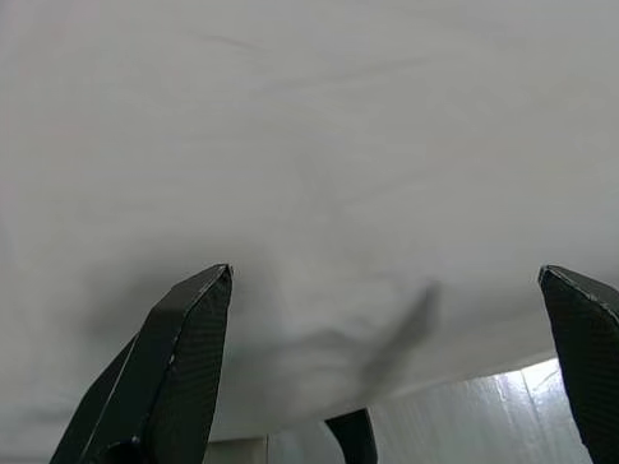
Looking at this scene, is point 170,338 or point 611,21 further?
point 611,21

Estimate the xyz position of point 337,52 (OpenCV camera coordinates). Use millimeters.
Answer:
(11, -73, 206)

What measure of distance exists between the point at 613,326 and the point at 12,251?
18.8 centimetres

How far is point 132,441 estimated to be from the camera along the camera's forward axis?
0.07 meters

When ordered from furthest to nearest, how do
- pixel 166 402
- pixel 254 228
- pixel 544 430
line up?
pixel 544 430 > pixel 254 228 > pixel 166 402

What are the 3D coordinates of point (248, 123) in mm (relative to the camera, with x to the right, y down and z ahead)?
(-23, -42, 199)

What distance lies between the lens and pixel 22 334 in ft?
0.60

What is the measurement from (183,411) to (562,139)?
0.564ft

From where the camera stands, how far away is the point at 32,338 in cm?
18.2

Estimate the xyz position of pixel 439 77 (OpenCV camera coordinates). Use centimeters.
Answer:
(5.2, -6.2, 19.9)

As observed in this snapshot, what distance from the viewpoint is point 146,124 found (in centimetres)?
20.3

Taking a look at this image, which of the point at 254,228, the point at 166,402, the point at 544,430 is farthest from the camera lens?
the point at 544,430

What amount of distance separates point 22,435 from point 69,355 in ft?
0.10

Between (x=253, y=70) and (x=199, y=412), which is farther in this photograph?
(x=253, y=70)

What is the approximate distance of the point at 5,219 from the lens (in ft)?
0.63

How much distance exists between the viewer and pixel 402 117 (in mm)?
195

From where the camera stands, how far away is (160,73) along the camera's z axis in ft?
0.69

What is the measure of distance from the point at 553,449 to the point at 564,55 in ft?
2.15

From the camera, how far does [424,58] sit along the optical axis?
0.20 metres

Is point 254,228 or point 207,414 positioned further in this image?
point 254,228

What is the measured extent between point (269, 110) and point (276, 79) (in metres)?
0.01

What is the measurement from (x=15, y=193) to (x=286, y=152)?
0.10 m

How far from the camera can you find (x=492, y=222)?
18.5cm
